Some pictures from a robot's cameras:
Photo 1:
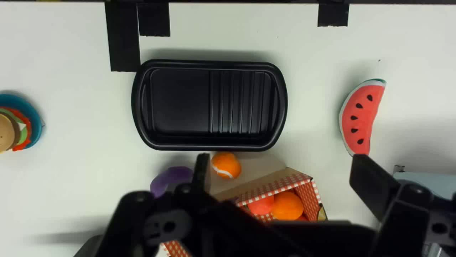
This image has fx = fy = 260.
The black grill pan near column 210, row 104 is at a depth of 45.2 cm.
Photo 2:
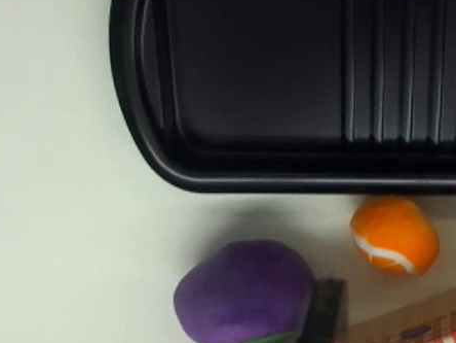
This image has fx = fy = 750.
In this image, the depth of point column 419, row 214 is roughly 43.0 cm.
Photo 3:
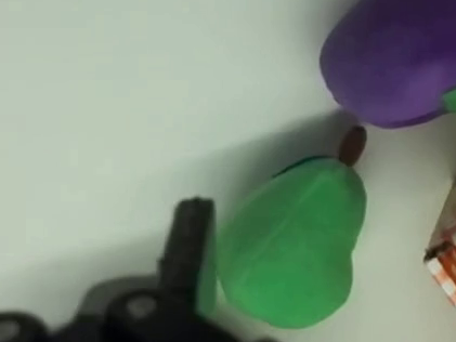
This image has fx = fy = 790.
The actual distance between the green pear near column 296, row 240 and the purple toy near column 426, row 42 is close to 9.9 cm.
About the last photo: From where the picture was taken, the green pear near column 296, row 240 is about 33.8 cm away.
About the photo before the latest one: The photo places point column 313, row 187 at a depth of 44.6 cm.
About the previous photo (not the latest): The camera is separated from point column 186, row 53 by 45.4 cm.
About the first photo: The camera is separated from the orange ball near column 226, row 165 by 44.5 cm.
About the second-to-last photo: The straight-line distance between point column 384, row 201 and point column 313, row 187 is 4.3 cm.
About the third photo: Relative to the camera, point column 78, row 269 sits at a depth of 41.2 cm.
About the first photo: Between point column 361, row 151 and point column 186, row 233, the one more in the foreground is point column 186, row 233.
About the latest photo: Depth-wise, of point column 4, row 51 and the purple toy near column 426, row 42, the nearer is the purple toy near column 426, row 42.
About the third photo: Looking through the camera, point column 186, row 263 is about 13.1 cm away.
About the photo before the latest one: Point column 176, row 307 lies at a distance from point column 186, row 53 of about 15.1 cm.
